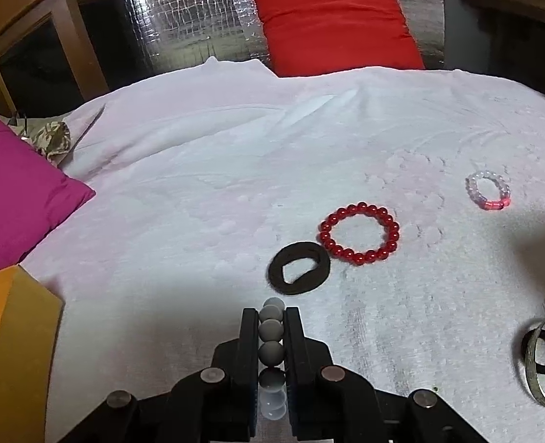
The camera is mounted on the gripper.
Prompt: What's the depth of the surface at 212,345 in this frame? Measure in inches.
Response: About 7.3 inches.

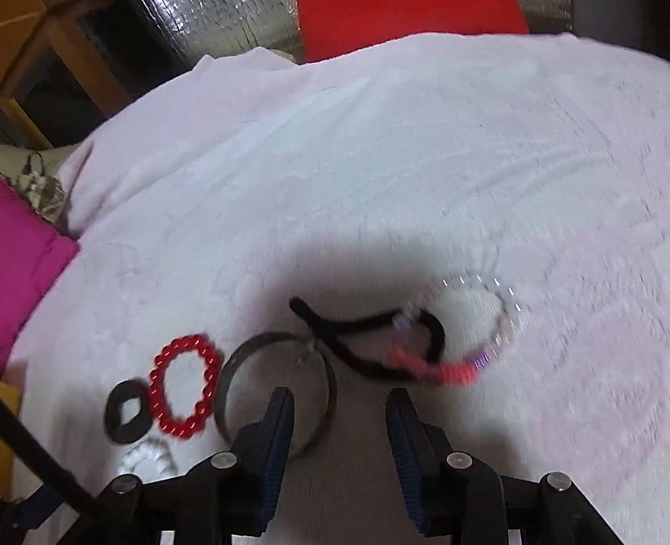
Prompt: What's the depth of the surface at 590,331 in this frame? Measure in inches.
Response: About 4.2 inches.

